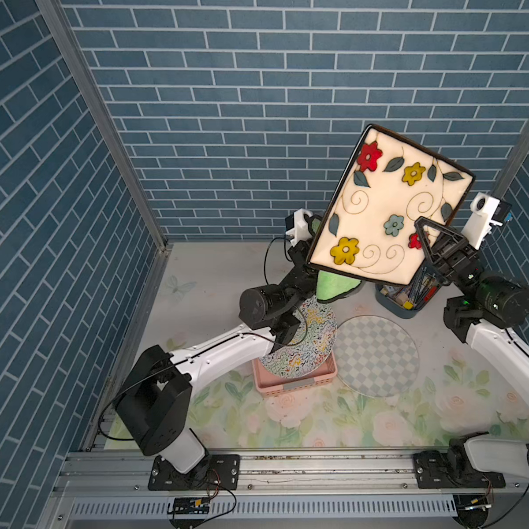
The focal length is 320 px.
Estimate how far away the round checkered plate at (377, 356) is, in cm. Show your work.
Edges: (377, 315), (377, 398)
Real span ~ 24.9 cm
Span in the image = 398 - 315 = 83 px
Distance from the camera = focal length * real span / span in the image = 320 * 24.9 / 83 = 96.0 cm
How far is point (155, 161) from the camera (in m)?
1.007
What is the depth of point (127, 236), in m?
1.050
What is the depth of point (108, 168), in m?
0.944
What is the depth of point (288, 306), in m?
0.519
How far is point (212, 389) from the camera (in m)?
0.872
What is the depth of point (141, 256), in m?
1.133
